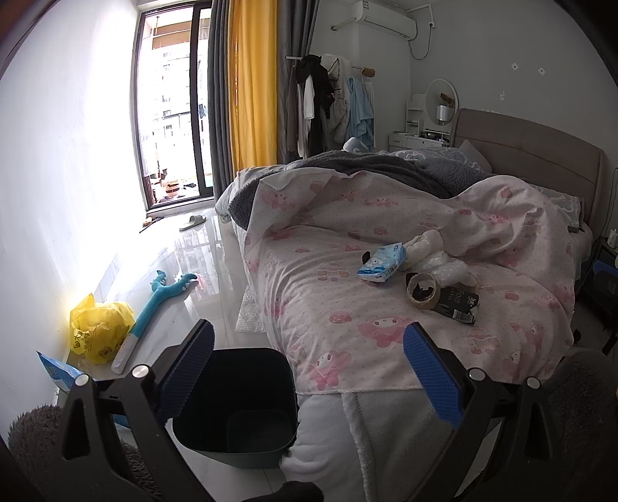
The surface at (338, 207) further away than the surface at (308, 150)?
no
The surface at (332, 366) further away than the surface at (285, 346)?
no
The surface at (132, 359) further away than the surface at (134, 180)?
no
What is the true 3D distance from the surface at (201, 396) to the surface at (338, 207)?
52.2 cm
